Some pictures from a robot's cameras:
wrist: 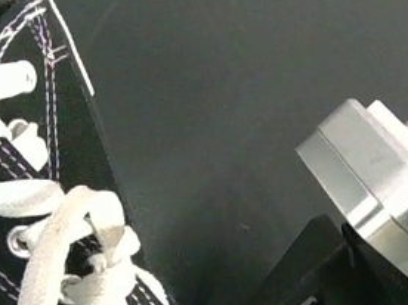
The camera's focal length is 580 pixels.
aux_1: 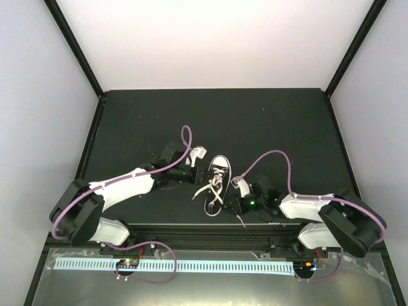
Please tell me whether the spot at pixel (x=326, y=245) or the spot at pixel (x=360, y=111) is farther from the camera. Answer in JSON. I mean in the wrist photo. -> {"estimate": "spot at pixel (x=326, y=245)"}
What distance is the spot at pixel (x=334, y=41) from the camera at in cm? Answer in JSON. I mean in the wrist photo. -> {"estimate_cm": 34.4}
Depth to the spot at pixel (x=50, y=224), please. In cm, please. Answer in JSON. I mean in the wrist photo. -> {"estimate_cm": 14.0}
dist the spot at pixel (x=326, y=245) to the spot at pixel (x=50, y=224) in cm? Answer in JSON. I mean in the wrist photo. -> {"estimate_cm": 10.8}
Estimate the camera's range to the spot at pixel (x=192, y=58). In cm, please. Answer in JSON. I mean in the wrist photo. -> {"estimate_cm": 26.2}
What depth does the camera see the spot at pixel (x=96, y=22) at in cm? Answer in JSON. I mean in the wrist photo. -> {"estimate_cm": 22.9}
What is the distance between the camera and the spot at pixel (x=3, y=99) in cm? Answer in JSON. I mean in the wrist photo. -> {"estimate_cm": 16.1}
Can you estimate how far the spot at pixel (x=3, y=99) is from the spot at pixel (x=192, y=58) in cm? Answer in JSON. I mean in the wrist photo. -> {"estimate_cm": 11.6}
